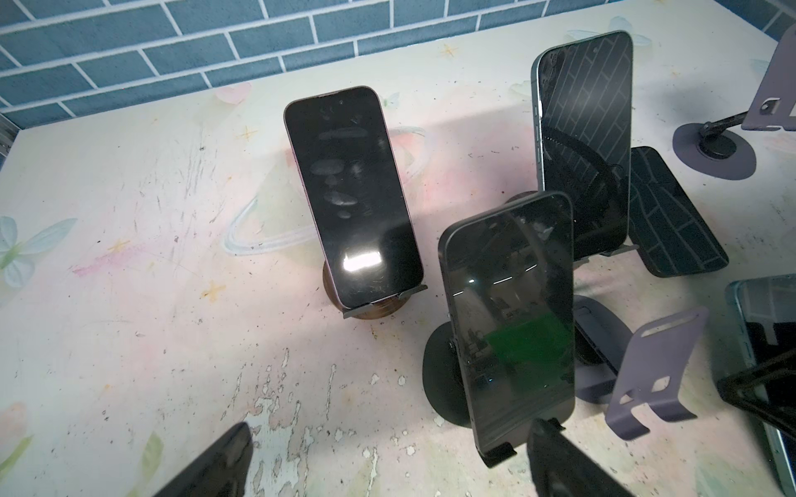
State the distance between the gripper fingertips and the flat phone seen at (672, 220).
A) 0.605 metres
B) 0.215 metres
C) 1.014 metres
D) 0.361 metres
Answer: D
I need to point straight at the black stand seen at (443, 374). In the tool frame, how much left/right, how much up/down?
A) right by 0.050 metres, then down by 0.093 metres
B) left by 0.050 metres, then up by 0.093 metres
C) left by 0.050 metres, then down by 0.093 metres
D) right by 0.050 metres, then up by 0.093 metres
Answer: A
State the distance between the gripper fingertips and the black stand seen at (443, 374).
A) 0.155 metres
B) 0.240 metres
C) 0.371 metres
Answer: A
